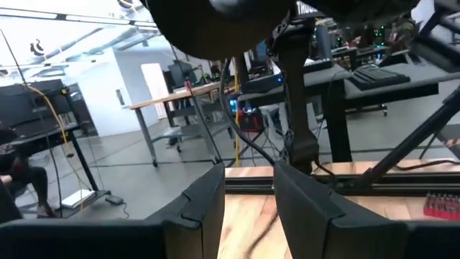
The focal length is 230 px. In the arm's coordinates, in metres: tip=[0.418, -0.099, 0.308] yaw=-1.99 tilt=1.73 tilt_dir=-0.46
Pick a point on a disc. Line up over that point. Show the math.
Disc: at (211, 33)
Where the gripper would land: (253, 172)
Gap right in the image ≈ -0.004 m
Gap up in the image ≈ -0.007 m (measured in the arm's xy plane; from this camera angle, the point appears above the landing spot)
Image right, in the arm's axes = (cos(yaw), sin(yaw)) = (cos(-1.99), sin(-1.99)) = (-0.407, -0.913)
Image up, in the arm's axes = (-sin(yaw), cos(yaw)) = (0.913, -0.407)
Move = gap right × image right + gap up × image up = -0.004 × (-0.407, -0.913) + (-0.007) × (0.913, -0.407) = (-0.005, 0.007) m
Goal = tip + move = (0.418, -0.099) + (-0.005, 0.007) = (0.413, -0.092) m
Distance to move = √((-0.005)² + 0.007²) = 0.009 m
Lined up before the move (within 0.02 m)? 0.009 < 0.02, so yes
